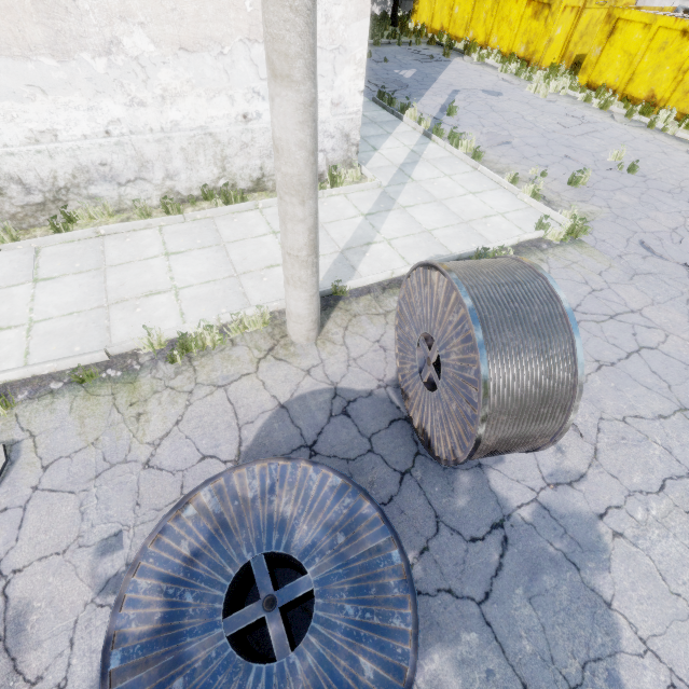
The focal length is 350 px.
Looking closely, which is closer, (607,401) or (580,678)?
(580,678)

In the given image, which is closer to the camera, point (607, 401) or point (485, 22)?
point (607, 401)

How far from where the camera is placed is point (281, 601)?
243cm

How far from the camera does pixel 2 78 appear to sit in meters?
5.02

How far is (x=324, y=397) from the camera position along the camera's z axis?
14.8 feet

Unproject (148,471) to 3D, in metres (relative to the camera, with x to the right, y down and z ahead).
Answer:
(-2.15, 1.39, 3.77)

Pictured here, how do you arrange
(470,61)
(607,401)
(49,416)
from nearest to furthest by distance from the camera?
(49,416) → (607,401) → (470,61)

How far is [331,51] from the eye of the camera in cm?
654

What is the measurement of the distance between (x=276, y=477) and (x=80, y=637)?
2.10 meters

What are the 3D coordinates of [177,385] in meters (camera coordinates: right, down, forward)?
(-2.18, 0.53, 4.49)

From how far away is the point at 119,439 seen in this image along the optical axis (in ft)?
13.1

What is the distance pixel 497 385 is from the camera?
8.78ft

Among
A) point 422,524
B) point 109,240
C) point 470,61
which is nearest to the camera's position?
point 422,524

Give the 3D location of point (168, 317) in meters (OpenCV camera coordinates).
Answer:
(-2.67, -0.41, 5.24)

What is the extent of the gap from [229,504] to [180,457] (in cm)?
142

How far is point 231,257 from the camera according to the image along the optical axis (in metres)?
6.28

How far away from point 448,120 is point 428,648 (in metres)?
13.7

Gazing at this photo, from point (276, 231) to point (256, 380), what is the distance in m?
3.57

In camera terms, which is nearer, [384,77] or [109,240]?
[109,240]

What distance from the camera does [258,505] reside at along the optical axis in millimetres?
2799

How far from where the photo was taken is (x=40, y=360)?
4.61 m

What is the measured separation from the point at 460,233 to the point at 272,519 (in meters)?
6.57

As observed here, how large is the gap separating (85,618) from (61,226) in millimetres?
6244
